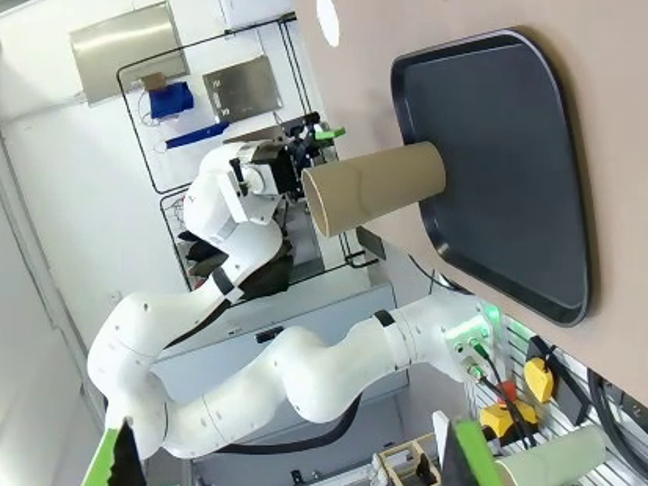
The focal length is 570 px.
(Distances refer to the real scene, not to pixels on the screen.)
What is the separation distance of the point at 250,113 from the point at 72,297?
212.3 cm

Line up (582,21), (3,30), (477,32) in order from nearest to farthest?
1. (582,21)
2. (477,32)
3. (3,30)

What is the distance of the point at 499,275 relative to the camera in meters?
0.698

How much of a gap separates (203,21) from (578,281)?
4201 mm

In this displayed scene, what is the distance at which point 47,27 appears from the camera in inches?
157.48

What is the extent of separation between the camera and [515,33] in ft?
1.473

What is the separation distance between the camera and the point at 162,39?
4142 millimetres

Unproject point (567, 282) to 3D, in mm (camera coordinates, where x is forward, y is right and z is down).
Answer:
(526, 239, 35)

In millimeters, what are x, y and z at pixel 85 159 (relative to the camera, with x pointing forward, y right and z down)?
(4253, -1881, -697)

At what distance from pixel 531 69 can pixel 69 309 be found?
4692 mm

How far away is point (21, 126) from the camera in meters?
4.127

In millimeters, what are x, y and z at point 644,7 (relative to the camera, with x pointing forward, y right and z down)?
(310, 211, -155)

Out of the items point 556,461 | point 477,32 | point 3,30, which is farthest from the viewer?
point 3,30

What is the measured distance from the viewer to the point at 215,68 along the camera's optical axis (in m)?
4.197

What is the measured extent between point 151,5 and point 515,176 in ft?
13.847

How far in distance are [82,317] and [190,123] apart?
188.0cm

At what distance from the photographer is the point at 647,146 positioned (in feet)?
1.197

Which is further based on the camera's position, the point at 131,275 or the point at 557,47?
the point at 131,275

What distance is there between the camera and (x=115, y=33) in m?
4.086

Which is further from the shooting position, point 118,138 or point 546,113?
point 118,138

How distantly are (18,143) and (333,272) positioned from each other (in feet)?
9.014

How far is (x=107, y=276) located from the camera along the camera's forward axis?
4459 mm

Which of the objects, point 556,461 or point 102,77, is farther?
point 102,77
